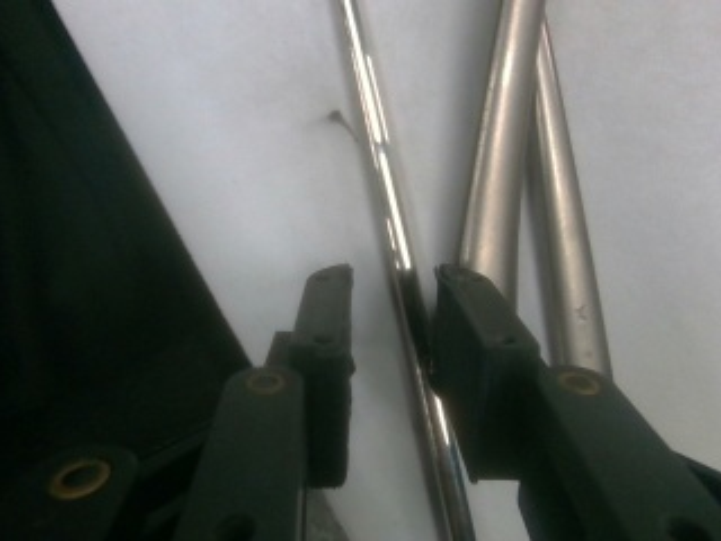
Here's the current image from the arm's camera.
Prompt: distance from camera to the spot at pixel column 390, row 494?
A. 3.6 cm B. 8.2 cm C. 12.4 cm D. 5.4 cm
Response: C

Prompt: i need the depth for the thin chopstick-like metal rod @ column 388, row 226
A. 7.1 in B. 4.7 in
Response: B

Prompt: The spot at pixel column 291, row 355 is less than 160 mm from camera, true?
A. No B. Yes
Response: B

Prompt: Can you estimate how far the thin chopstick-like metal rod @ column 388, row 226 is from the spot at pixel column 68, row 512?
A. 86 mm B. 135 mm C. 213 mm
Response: A

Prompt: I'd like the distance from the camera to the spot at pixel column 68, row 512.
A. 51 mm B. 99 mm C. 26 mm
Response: A

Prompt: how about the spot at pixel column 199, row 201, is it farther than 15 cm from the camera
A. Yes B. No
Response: B

